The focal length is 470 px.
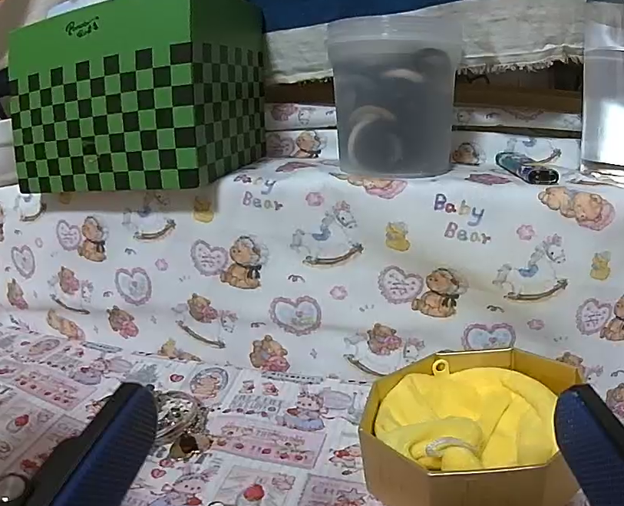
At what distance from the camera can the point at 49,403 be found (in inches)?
11.30

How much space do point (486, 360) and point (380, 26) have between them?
218mm

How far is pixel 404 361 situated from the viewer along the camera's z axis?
1.027 ft

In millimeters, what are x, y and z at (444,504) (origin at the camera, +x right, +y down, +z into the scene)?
(55, 108, 175)

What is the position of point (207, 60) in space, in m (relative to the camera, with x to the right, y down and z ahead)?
(-0.069, -0.123, 0.279)

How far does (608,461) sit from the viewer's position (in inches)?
2.76

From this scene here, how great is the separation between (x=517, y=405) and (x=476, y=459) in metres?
0.07

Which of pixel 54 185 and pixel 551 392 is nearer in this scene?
pixel 551 392

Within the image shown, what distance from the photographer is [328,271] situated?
30.8cm

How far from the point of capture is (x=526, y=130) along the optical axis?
35.7 centimetres

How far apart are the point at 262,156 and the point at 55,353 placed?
249mm

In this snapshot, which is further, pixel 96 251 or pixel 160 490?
pixel 96 251

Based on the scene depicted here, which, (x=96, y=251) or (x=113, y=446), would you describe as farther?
(x=96, y=251)

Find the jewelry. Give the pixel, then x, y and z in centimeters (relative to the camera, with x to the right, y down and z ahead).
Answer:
(177, 424), at (-8.8, 10.9, 27.9)

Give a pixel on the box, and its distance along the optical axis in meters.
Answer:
(469, 451), 0.181 meters

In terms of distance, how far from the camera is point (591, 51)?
10.53 inches

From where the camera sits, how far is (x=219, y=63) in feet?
0.97

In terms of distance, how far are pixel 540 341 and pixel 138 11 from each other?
1.107 ft

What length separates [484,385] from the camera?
0.26 meters
